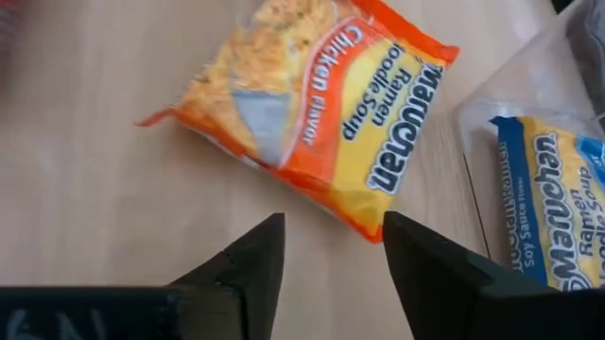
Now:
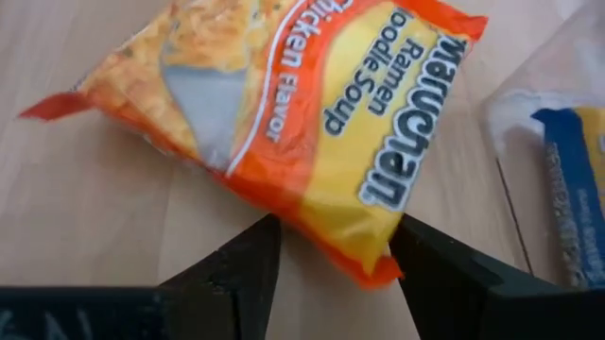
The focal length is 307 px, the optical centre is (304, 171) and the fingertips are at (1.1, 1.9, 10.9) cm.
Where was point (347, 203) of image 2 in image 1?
[359, 188]
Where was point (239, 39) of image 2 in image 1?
[281, 68]
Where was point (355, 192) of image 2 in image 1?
[364, 180]
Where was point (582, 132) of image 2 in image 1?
[523, 135]
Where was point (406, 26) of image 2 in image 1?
[399, 58]
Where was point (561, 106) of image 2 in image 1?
[511, 114]
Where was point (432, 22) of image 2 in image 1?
[419, 48]
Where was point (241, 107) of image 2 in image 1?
[285, 120]
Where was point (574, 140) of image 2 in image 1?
[517, 140]
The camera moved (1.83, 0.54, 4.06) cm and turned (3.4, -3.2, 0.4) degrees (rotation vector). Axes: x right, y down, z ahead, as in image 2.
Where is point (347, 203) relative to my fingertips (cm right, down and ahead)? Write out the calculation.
In image 1: (359, 188)
Lens distortion: small
Without the rotation = (359, 188) rotated by (-3.4, 3.2, -0.4) degrees = (377, 206)
Shift in x = 377 - 347 = 30 px
Pixels from centre = 377 - 304 = 73 px
Depth = (focal length * move right - pixels from centre * move ahead) / shift = (307 * 1.83 - 73 * 4.06) / 30 = (561.81 - 296.38) / 30 = 265.43 / 30 = 8.8 cm
Right of the camera = (x - centre x) * depth / focal length = (347 - 304) * 8.8 / 307 = 1.2 cm
Down from the camera = (y - centre y) * depth / focal length = (203 - 171) * 8.8 / 307 = 0.9 cm
From the fingertips = (right, down, depth) - fingertips = (1.2, 0.9, 8.8) - (1.1, 1.9, 10.9) = (0.1, -1.0, -2.1) cm
If I closed now, would that point be between the fingertips? maybe
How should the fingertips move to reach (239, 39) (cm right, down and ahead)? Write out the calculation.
In image 1: (281, 68)
Lens distortion: small
Without the rotation = (281, 68) rotated by (-3.4, 3.2, -0.4) degrees = (298, 88)
Shift in x = 298 - 239 = 59 px
Pixels from centre = 298 - 304 = -6 px
Depth = (focal length * move right - pixels from centre * move ahead) / shift = (307 * 1.83 - (-6) * 4.06) / 59 = (561.81 - (-24.36)) / 59 = 586.17 / 59 = 9.9 cm
Right of the camera = (x - centre x) * depth / focal length = (239 - 304) * 9.9 / 307 = -2.1 cm
Down from the camera = (y - centre y) * depth / focal length = (39 - 171) * 9.9 / 307 = -4.3 cm
From the fingertips = (right, down, depth) - fingertips = (-2.1, -4.3, 9.9) - (1.1, 1.9, 10.9) = (-3.2, -6.2, -1.0) cm
If I closed now, would that point be between the fingertips? no
